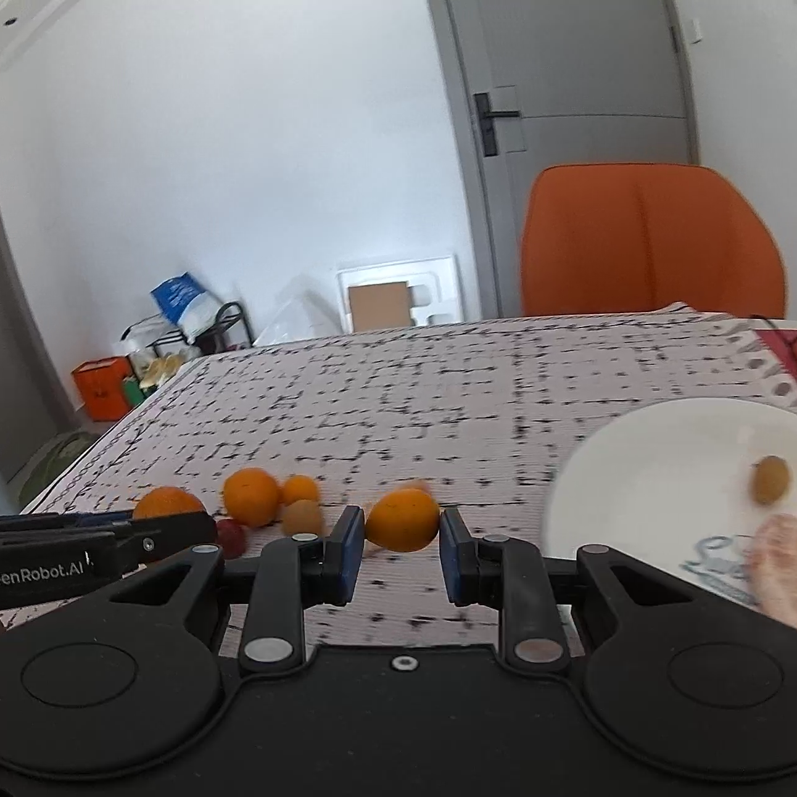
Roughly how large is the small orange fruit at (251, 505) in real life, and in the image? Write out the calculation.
Actual size ≈ 3.7 cm
Endpoints: (251, 467), (251, 527)
Size in pixels = 527 - 467 = 60 px
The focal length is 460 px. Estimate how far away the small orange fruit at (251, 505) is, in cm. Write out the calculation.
Depth = focal length × actual size / size in pixels = 460 × 3.7 / 60 = 28.4 cm
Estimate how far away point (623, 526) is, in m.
0.212
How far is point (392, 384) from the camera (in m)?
0.404
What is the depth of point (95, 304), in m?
2.040
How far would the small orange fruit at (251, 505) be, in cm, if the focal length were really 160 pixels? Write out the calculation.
Depth = focal length × actual size / size in pixels = 160 × 3.7 / 60 = 9.9 cm
